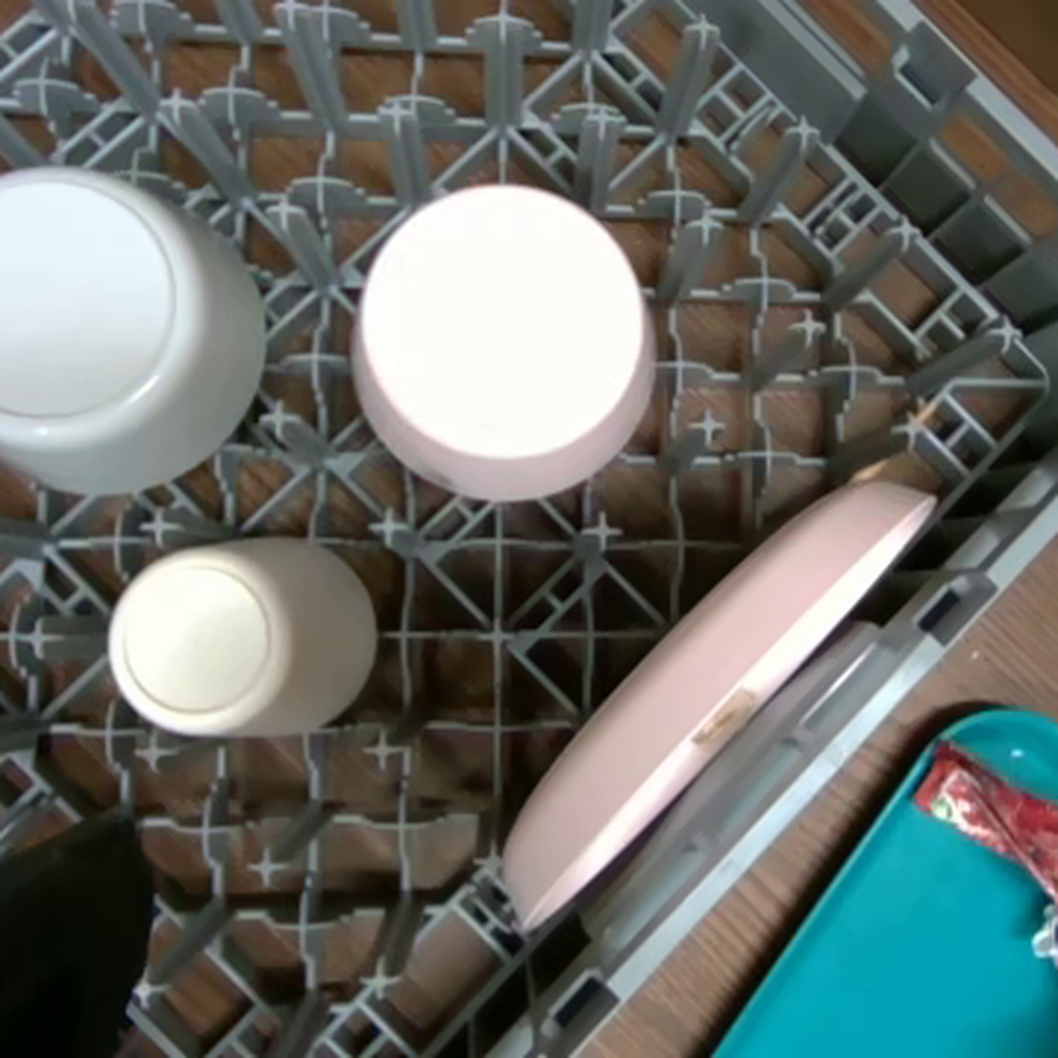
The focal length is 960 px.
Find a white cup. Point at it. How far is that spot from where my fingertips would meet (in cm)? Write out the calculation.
Where the fingertips would meet: pixel (602, 870), depth ≈ 9.5 cm
White cup: pixel (83, 304), depth ≈ 31.3 cm
Ahead = object depth - fingertip depth = 31.3 - 9.5 = 21.8 cm
Right of the fingertips ≈ -17.4 cm
Down from the fingertips ≈ -10.9 cm
Distance = sqrt(ahead^2 + right^2 + down^2) = sqrt(21.8^2 + (-17.4)^2 + (-10.9)^2) = 29.9 cm
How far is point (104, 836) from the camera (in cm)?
8.8
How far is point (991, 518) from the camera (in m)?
0.36
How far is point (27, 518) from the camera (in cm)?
39.0
